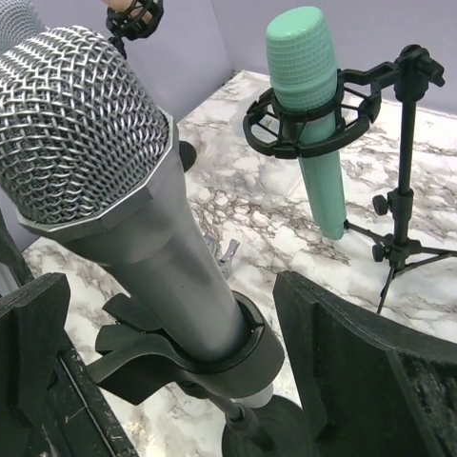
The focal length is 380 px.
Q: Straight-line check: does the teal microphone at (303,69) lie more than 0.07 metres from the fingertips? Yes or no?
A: Yes
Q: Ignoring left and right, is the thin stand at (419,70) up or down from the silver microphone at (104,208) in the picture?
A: Up
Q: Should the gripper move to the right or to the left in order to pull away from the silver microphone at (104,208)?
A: Right
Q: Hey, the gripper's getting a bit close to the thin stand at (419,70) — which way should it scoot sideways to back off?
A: Left
